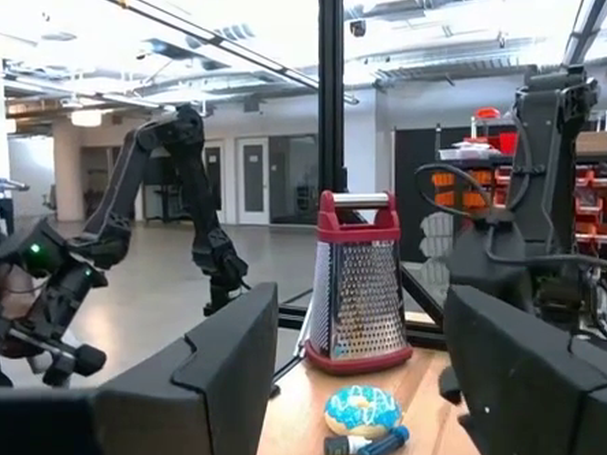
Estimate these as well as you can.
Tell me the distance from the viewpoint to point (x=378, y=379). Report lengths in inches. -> Somewhere near 24 inches.
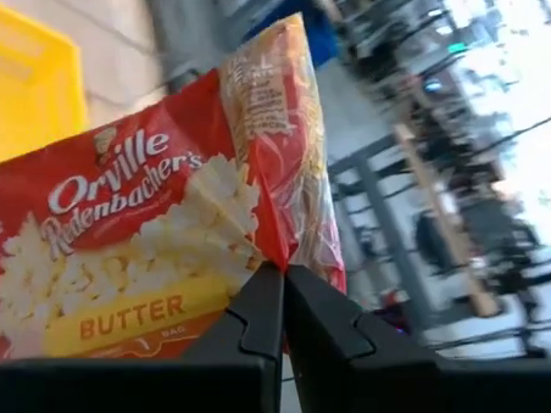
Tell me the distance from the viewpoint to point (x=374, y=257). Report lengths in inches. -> Somewhere near 100 inches.
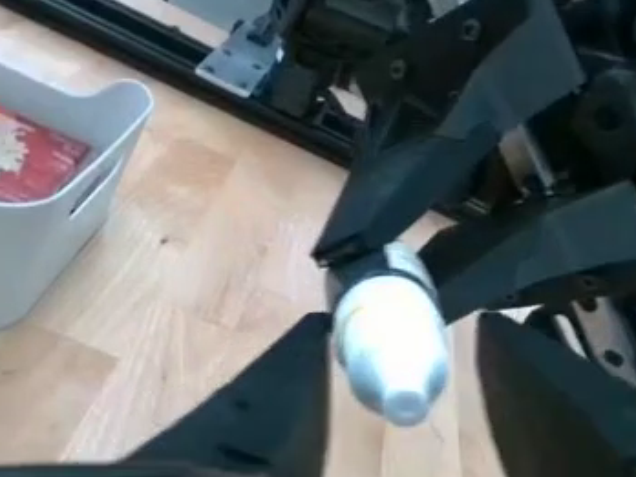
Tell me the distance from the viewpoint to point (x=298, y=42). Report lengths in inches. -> Somewhere near 19 inches.
